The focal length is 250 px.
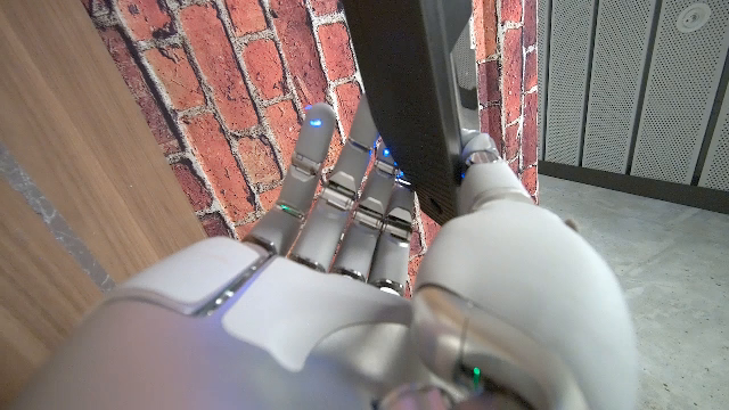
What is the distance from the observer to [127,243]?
284mm

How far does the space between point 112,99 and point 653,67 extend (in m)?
1.54

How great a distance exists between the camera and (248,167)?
49.0cm

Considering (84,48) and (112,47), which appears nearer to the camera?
(84,48)

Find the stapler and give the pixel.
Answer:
[412,97]

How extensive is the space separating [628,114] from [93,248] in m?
1.59

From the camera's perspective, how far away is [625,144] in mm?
1072

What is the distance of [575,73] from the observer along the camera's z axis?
113.2cm

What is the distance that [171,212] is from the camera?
39.8 cm

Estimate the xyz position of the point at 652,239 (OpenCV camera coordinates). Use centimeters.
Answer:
(97.2, 8.3, 86.9)

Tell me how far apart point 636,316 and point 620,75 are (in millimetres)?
880

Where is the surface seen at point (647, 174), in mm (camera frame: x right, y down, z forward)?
(1151, -149, 1047)

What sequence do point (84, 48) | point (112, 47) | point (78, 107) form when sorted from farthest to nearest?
1. point (112, 47)
2. point (84, 48)
3. point (78, 107)

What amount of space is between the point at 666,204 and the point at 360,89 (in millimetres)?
1300

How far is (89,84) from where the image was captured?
31.1 centimetres

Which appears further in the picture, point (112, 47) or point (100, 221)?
point (112, 47)

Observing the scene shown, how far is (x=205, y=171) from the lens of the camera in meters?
0.47

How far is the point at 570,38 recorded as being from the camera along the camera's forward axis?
3.616 feet
